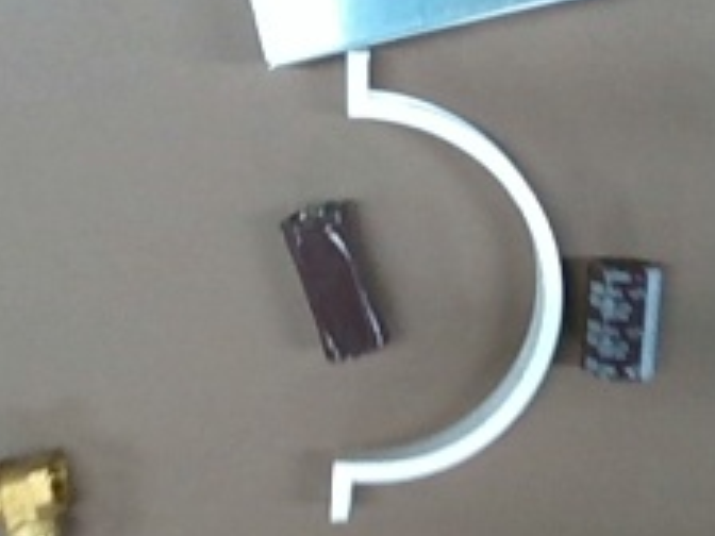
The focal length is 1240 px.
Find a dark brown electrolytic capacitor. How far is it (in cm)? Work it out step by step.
Location: (323, 240)
Edge pixels: (314, 207), (362, 352)
Span in pixels = √((362 − 314)² + (352 − 207)²) = 153 px
Actual span ≈ 6.3 cm
Distance = focal length × actual span ÷ span in pixels = 1240 × 6.3 ÷ 153 = 51.1 cm
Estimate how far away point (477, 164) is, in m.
0.52
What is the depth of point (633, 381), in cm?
50.9
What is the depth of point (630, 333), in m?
0.50
